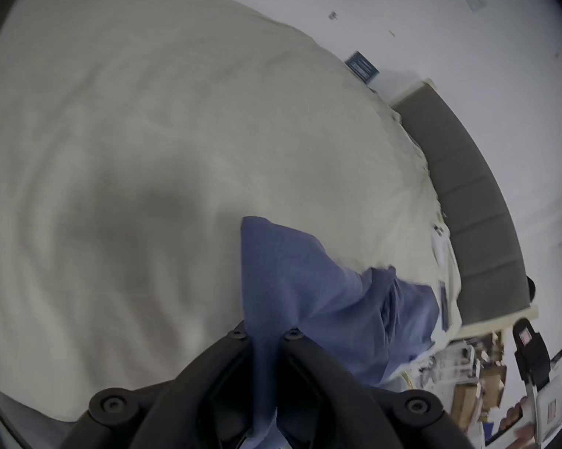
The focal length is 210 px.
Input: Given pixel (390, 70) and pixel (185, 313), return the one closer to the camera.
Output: pixel (185, 313)
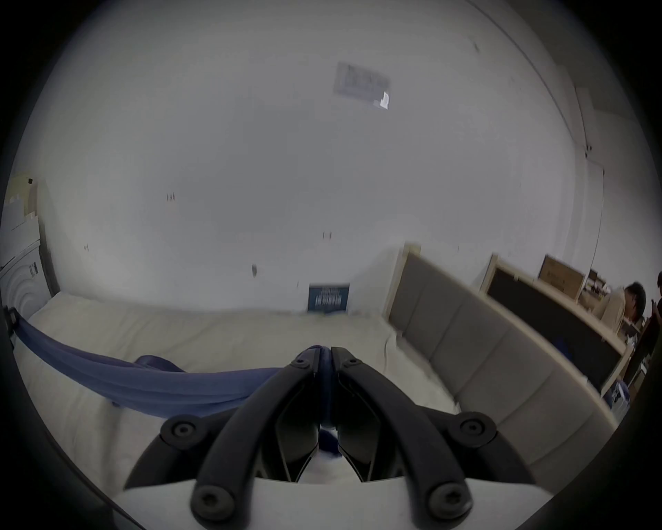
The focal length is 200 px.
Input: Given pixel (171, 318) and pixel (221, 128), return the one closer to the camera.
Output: pixel (221, 128)
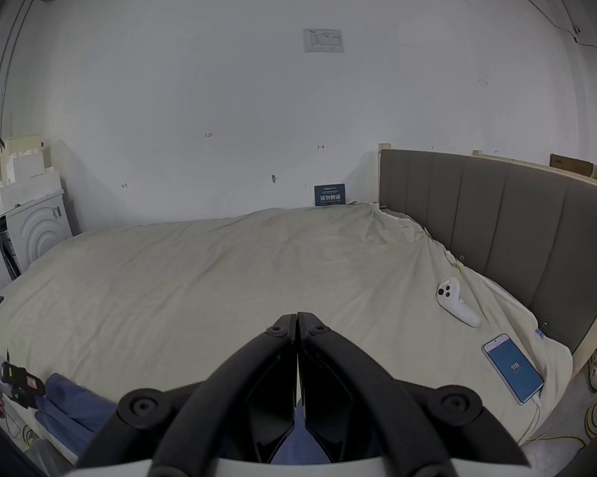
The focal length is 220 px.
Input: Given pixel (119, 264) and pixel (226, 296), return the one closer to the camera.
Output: pixel (226, 296)
